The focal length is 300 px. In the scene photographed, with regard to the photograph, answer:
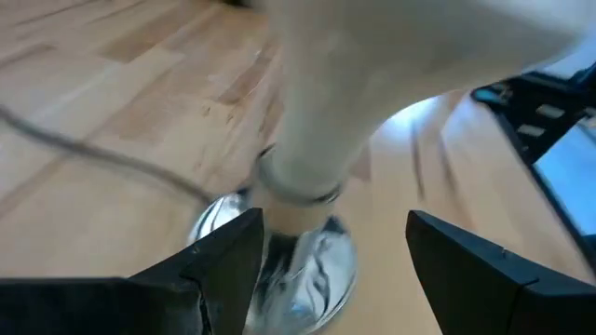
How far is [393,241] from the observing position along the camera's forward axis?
0.745ft

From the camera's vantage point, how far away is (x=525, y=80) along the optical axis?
55.8cm

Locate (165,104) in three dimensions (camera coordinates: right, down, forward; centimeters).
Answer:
(-12.9, -6.3, 28.7)

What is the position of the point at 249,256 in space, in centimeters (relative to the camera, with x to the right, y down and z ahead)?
(-1.5, 2.5, 8.9)

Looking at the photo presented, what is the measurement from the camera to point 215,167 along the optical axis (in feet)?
0.789

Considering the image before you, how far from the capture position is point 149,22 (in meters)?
0.413

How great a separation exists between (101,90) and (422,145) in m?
0.326

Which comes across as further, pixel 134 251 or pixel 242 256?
pixel 134 251

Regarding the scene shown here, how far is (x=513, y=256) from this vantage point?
0.068 meters

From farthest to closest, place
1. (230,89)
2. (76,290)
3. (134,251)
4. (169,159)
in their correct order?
(230,89), (169,159), (134,251), (76,290)

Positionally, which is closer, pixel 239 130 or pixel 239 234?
pixel 239 234

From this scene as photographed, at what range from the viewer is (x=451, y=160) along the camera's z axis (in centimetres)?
31.9

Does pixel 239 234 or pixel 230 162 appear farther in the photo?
pixel 230 162

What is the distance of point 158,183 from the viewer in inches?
8.47

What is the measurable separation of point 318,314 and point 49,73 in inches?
12.64

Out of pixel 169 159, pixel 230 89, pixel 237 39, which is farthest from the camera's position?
pixel 237 39

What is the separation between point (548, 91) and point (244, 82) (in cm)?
57.6

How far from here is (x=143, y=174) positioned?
0.716 feet

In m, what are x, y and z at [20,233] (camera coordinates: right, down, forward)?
(-0.157, 0.035, 0.167)

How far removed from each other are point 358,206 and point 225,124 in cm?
14.4

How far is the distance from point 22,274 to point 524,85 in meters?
0.731

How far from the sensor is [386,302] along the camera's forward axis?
7.41 inches

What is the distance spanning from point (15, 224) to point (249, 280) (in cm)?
16.7
